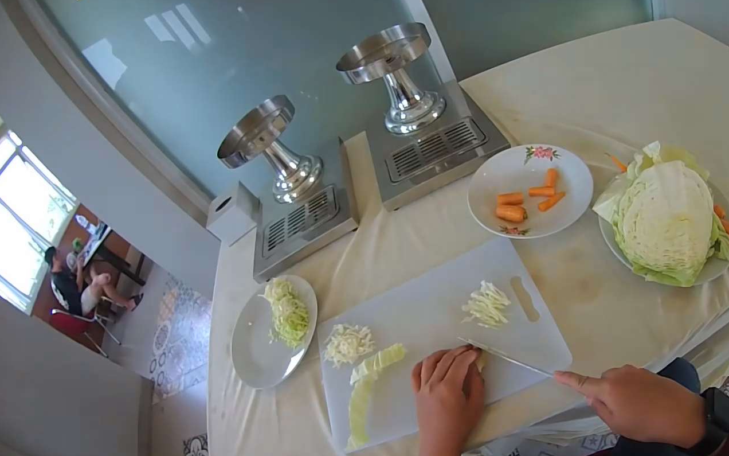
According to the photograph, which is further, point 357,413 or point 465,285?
point 465,285

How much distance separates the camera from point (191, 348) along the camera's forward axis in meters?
2.14

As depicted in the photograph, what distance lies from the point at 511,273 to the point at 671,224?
0.775 ft

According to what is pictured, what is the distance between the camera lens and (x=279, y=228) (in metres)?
0.78

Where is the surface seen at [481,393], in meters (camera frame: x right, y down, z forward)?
(0.134, 0.195, 0.368)

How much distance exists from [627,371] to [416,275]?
364mm

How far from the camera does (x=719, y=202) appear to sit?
0.31 metres

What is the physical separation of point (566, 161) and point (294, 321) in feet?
1.76

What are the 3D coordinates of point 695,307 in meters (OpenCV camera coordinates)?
(0.416, 0.088, 0.291)

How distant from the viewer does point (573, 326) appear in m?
0.38

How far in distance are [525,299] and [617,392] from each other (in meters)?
0.21

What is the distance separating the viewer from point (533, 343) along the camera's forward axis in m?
0.39

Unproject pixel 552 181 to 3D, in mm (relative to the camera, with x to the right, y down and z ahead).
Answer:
(296, -82, 508)

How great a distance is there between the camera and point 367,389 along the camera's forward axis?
1.472 ft

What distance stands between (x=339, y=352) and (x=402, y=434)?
15.7cm

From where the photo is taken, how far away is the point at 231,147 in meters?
0.81

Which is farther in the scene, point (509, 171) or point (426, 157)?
point (426, 157)

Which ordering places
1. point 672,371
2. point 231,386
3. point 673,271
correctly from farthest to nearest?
point 231,386
point 672,371
point 673,271

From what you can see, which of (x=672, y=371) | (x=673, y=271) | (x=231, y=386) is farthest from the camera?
(x=231, y=386)

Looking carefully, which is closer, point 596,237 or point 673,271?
point 673,271

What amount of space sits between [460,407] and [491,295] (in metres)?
0.16

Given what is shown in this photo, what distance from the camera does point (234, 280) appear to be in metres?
0.87

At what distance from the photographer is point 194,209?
1.06 meters
